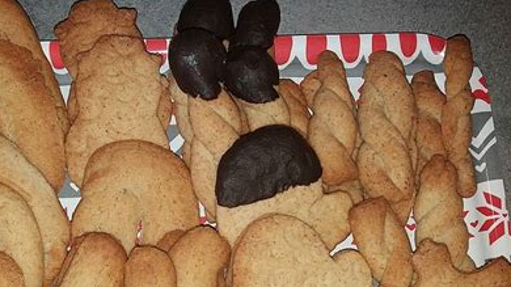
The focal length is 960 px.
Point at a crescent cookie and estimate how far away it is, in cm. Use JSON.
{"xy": [135, 194], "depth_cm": 39.8}
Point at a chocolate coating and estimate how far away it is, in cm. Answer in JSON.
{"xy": [265, 165], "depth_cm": 39.2}
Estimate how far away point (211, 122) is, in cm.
40.3
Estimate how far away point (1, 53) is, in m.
0.411
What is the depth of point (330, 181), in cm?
41.2
